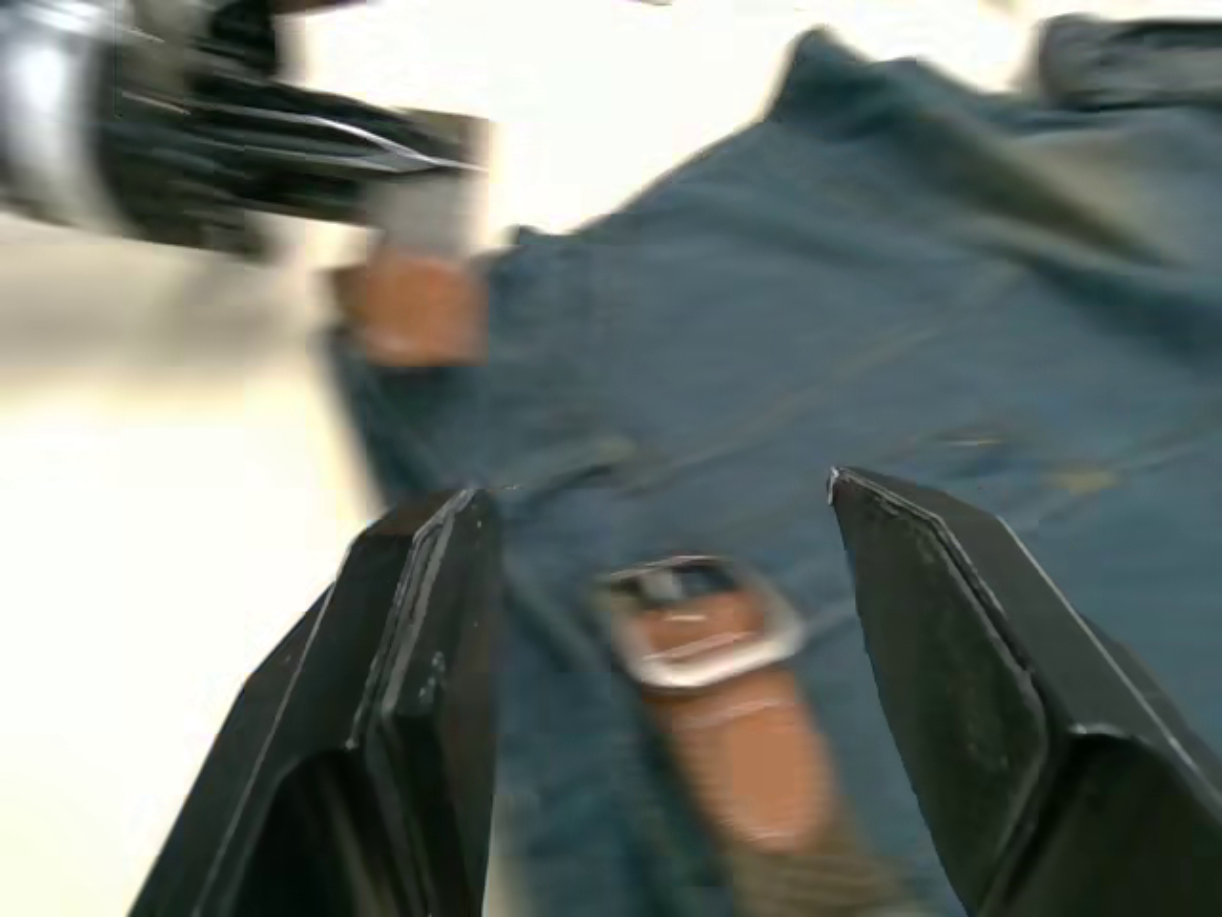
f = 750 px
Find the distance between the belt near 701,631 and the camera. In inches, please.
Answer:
7.1in
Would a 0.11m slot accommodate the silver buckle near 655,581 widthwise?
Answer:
Yes
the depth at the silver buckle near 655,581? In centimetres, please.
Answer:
19.6cm
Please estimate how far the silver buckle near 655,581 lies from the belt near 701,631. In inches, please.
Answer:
0.8in
